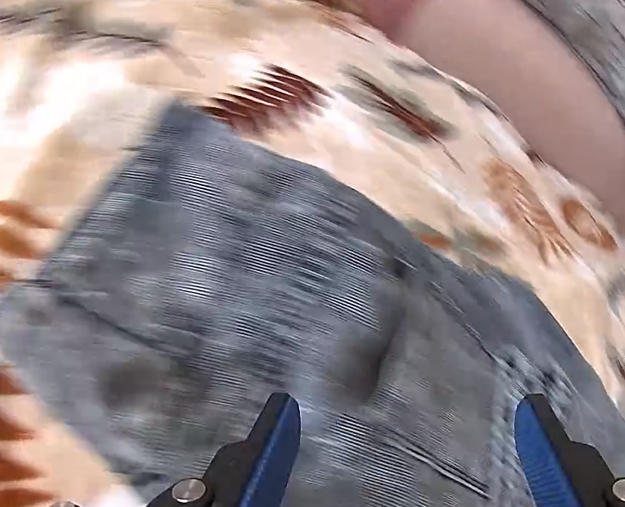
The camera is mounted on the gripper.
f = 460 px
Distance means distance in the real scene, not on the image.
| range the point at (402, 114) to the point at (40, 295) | 38.0 centimetres |
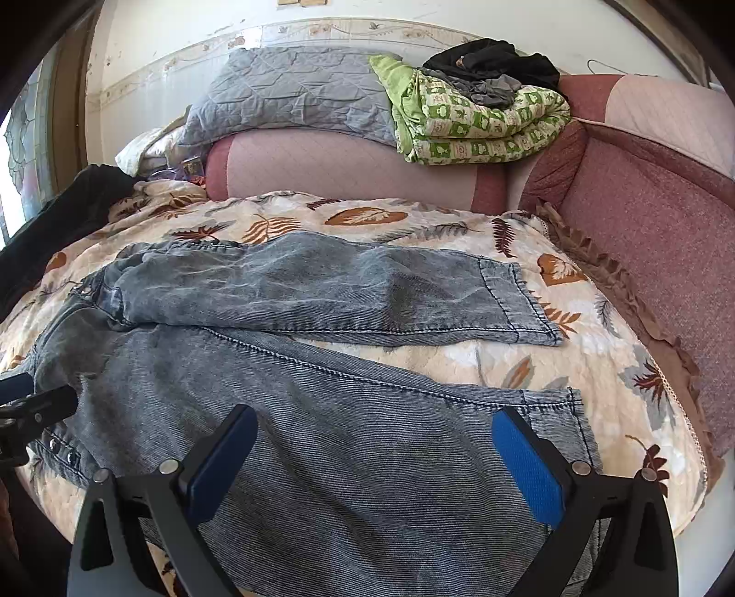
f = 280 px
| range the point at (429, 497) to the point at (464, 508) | 2.3 centimetres |
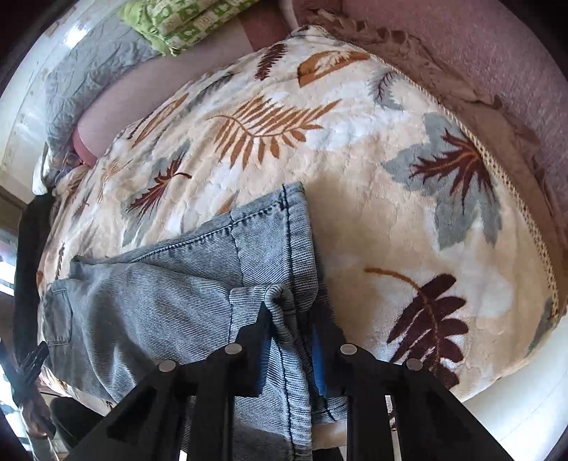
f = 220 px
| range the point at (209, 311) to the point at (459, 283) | 17.6 centimetres |
